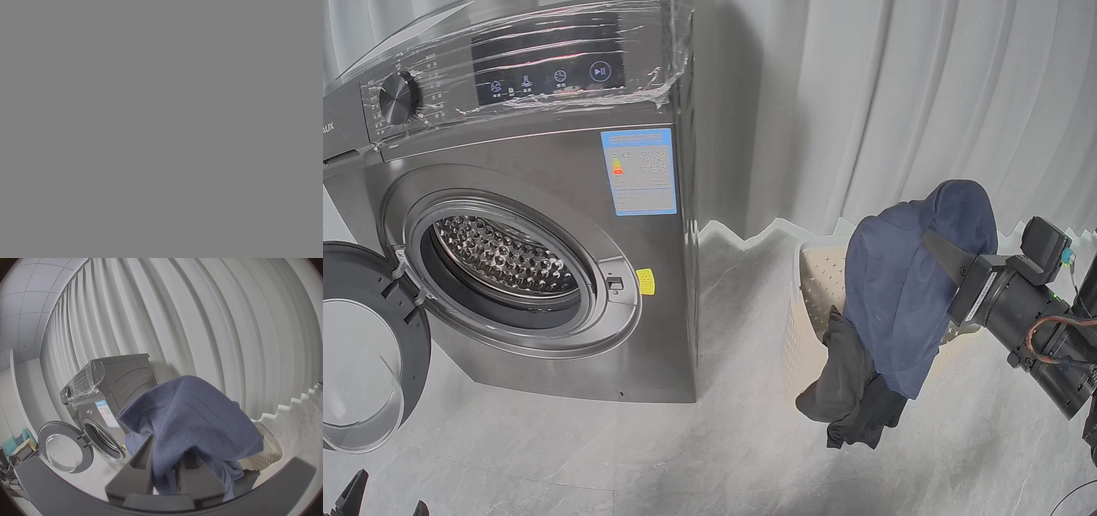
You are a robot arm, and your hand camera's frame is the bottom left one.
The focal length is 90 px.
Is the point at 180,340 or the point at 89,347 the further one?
the point at 89,347

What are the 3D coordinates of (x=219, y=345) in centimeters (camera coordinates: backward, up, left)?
(-58.7, 30.4, -43.3)

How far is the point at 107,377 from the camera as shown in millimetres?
283

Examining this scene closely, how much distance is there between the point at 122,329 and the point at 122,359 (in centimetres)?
54.6

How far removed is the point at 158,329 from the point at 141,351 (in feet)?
0.75

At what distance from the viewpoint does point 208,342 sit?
1.811 ft

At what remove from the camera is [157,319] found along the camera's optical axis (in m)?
0.63

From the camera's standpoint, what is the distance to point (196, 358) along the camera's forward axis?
2.253 ft

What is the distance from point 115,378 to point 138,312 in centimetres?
63.8

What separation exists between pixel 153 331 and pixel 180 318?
0.24 meters

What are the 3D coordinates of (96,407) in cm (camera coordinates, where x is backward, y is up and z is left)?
(-29.9, -7.7, 23.6)

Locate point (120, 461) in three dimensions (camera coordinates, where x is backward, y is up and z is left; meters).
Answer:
(-0.451, -0.448, 0.244)

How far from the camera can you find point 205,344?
573mm

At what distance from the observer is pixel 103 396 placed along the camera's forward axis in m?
0.26

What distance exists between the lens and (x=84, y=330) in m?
0.83

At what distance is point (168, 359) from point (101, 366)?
557 mm

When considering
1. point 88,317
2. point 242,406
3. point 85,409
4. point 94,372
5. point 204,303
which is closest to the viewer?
point 94,372

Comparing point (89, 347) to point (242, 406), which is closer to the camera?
point (242, 406)

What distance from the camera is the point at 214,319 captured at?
521 millimetres

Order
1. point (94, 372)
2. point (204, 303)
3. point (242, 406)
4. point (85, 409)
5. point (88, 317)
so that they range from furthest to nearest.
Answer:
point (88, 317)
point (242, 406)
point (204, 303)
point (85, 409)
point (94, 372)

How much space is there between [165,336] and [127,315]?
42.8cm

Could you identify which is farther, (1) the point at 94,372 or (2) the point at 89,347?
(2) the point at 89,347

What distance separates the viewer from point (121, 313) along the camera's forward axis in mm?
673
